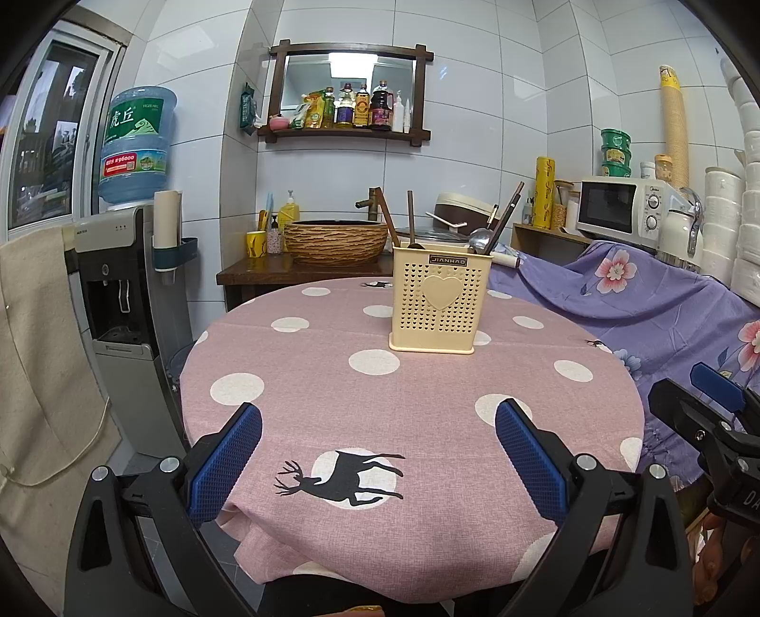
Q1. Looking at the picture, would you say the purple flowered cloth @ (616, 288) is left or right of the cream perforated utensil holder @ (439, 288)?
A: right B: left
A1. A

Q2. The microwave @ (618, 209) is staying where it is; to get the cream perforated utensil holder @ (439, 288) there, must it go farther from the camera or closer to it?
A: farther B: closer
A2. A

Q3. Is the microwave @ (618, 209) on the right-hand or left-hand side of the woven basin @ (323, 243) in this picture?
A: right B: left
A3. A

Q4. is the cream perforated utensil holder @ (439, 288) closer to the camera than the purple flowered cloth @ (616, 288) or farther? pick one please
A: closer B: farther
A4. A

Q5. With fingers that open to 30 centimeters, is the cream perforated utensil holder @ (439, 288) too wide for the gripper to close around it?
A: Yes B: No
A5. B

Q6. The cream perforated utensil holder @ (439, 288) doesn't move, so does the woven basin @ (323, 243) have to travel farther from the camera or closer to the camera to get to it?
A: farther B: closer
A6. B

